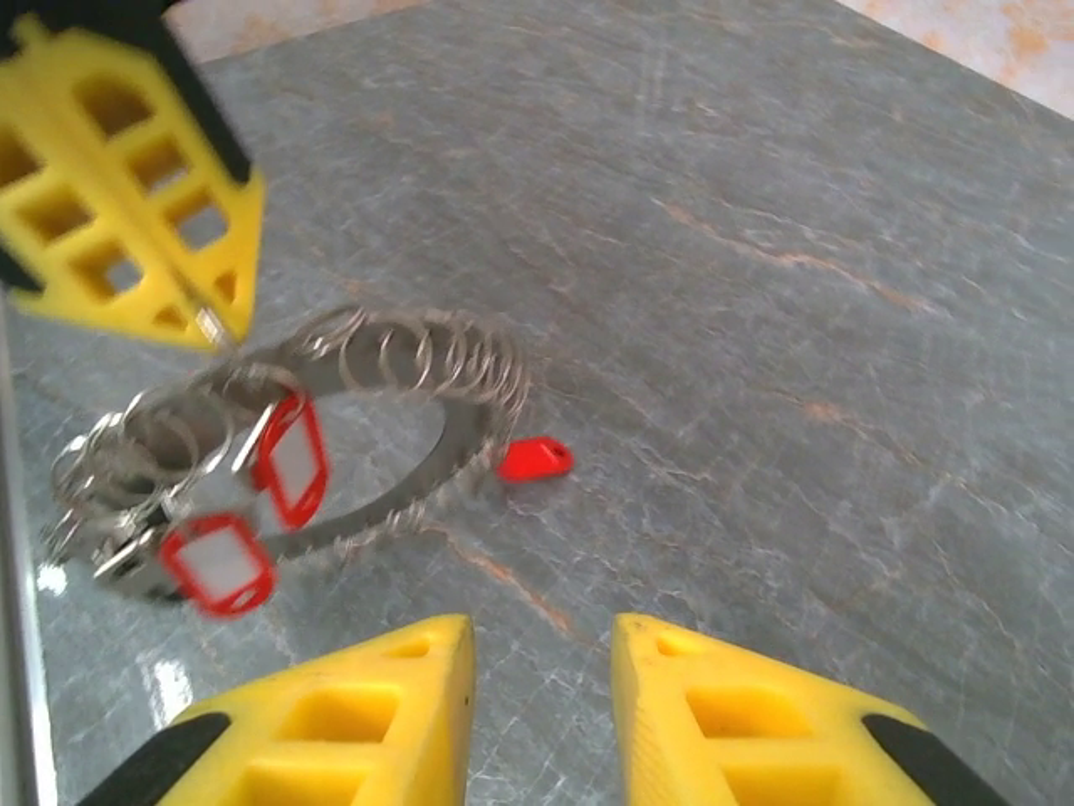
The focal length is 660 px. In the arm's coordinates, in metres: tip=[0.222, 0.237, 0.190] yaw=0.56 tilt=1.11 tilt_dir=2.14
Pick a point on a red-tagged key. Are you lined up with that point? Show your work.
Red-tagged key: at (539, 457)
Where the gripper would land if lowered straight down: (559, 799)
Error right in the picture ≈ -0.007 m
Error up in the picture ≈ 0.135 m
Picture right, in the arm's axes = (cos(yaw), sin(yaw)) = (cos(0.56), sin(0.56)) = (0.847, 0.531)
Picture up, in the arm's axes = (-sin(yaw), cos(yaw)) = (-0.531, 0.847)
Move = error right × picture right + error up × picture up = -0.007 × (0.847, 0.531) + 0.135 × (-0.531, 0.847) = (-0.078, 0.111) m
Target = tip + move = (0.222, 0.237) + (-0.078, 0.111) = (0.144, 0.348) m
Distance to move = √((-0.078)² + 0.111²) = 0.136 m
Lined up (within 0.02 m)? 0.136 ≥ 0.02, so no
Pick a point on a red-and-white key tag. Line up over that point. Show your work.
Red-and-white key tag: at (218, 561)
Where the gripper would land if lowered straight down: (559, 799)
Error right in the picture ≈ -0.091 m
Error up in the picture ≈ 0.044 m
Picture right, in the arm's axes = (cos(yaw), sin(yaw)) = (cos(0.56), sin(0.56)) = (0.847, 0.531)
Picture up, in the arm's axes = (-sin(yaw), cos(yaw)) = (-0.531, 0.847)
Move = error right × picture right + error up × picture up = -0.091 × (0.847, 0.531) + 0.044 × (-0.531, 0.847) = (-0.100, -0.011) m
Target = tip + move = (0.222, 0.237) + (-0.100, -0.011) = (0.122, 0.226) m
Distance to move = √((-0.100)² + (-0.011)²) = 0.101 m
Lined up before moving (within 0.02 m)? 0.101 ≥ 0.02, so no
